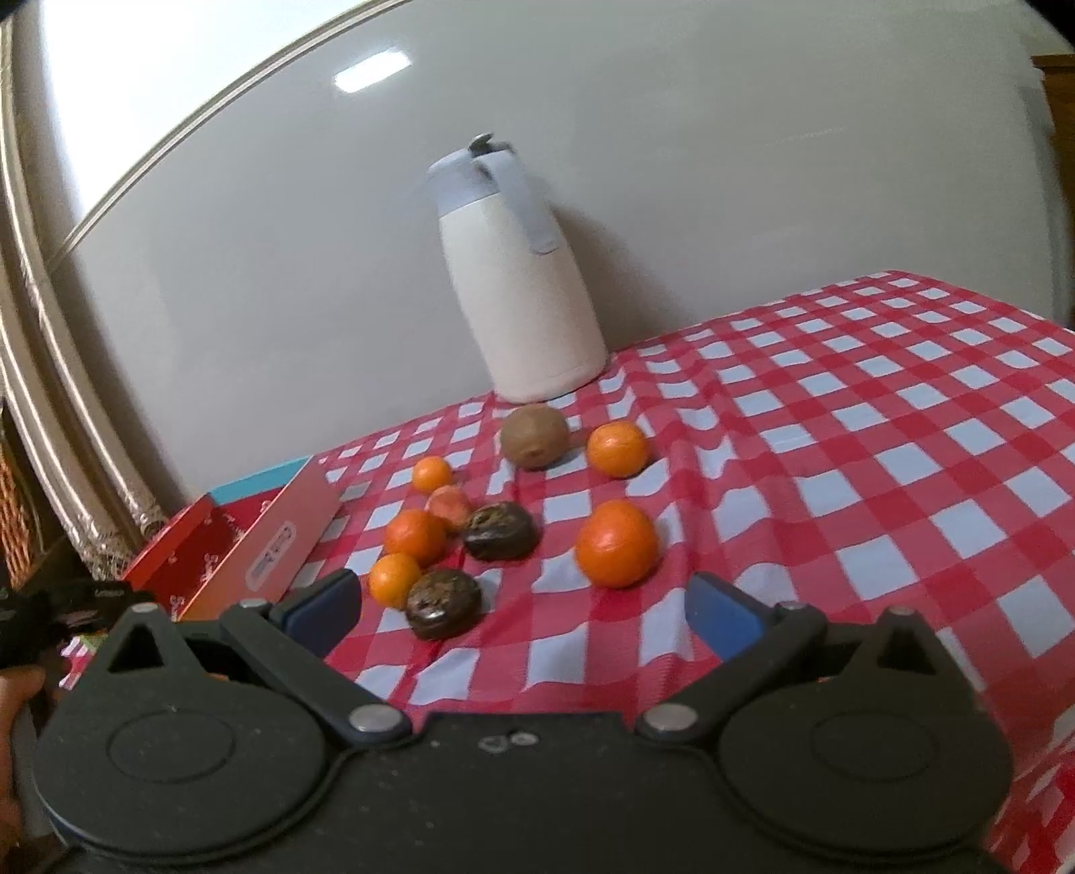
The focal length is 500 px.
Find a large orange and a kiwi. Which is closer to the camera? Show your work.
Large orange: at (617, 547), depth ≈ 21.4 cm
Kiwi: at (535, 435), depth ≈ 35.0 cm
Depths: 21.4 < 35.0
Closer to the camera: large orange
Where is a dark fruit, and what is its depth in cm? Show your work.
Location: (502, 532)
Endpoints: (462, 540), (535, 524)
Span in the image = √((535 − 462)² + (540 − 524)²) = 75 px
Physical span ≈ 4.2 cm
Distance from the camera = focal length × physical span / span in the image = 500 × 4.2 / 75 = 28.0 cm
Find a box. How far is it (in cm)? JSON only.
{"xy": [248, 535], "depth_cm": 31.1}
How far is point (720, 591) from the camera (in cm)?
10.9
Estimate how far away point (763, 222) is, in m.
0.508
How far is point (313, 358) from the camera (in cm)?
61.8
